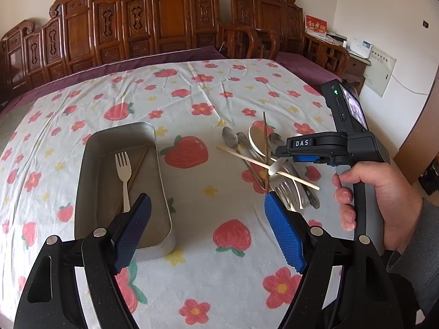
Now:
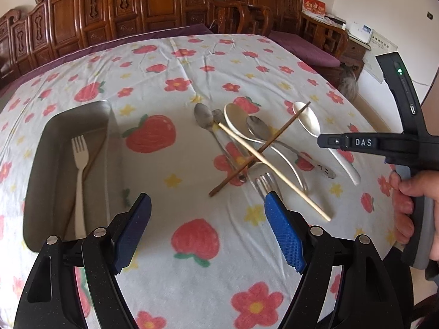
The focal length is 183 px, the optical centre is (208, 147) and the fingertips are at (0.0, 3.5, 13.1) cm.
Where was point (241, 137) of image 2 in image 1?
[261, 154]
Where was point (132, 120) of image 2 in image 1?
[168, 140]
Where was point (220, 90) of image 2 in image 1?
[240, 115]
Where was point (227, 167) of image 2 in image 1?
[253, 179]
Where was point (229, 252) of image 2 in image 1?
[259, 245]
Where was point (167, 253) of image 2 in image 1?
[210, 248]
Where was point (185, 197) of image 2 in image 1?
[221, 203]
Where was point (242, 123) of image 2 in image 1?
[261, 143]
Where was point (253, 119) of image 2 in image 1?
[271, 140]
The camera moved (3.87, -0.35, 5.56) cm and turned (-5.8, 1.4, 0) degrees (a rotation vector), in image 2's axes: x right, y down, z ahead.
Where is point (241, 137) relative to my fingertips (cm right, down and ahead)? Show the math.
In image 1: (261, 154)
Lens distortion: too large to triangulate
Depth by eye ~ 25.1 cm
Right of the camera = (x - centre x) * depth / focal length = (241 - 208) * 25.1 / 183 = 4.5 cm
Down from the camera = (y - centre y) * depth / focal length = (137 - 147) * 25.1 / 183 = -1.4 cm
From the fingertips = (right, down, depth) - fingertips = (4.5, -1.4, 25.1) - (0.0, 3.5, 13.1) = (4.5, -4.9, 12.0) cm
Between the fingers? no
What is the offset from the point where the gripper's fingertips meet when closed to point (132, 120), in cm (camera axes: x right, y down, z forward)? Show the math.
In image 1: (168, 140)
Lens distortion: too large to triangulate
Depth by eye ~ 28.0 cm
Right of the camera ~ -12.4 cm
Down from the camera ~ -4.4 cm
From the fingertips = (right, down, depth) - fingertips = (-12.4, -4.4, 28.0) - (0.0, 3.5, 13.1) = (-12.4, -7.9, 14.9) cm
Between the fingers? no
